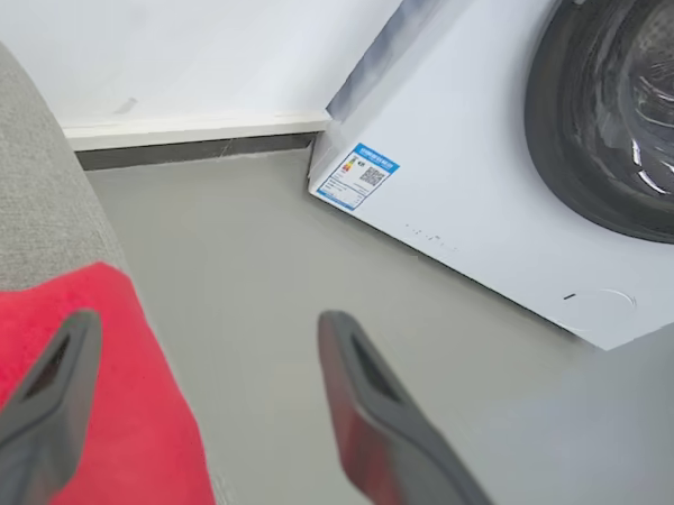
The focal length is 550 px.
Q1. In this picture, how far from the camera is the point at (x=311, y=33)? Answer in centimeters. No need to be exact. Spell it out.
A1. Seventy-five centimetres

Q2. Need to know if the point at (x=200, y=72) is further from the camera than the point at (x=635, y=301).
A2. No

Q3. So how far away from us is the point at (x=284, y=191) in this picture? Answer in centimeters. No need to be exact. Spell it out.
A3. Ninety centimetres

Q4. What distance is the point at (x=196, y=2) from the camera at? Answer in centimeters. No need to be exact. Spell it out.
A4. Fifty-nine centimetres

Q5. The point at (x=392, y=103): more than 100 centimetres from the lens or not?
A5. No

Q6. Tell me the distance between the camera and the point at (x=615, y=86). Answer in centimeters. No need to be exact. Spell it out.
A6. Seventy-three centimetres

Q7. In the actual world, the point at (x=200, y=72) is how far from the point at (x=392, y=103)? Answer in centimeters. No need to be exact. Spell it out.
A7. Twenty-six centimetres

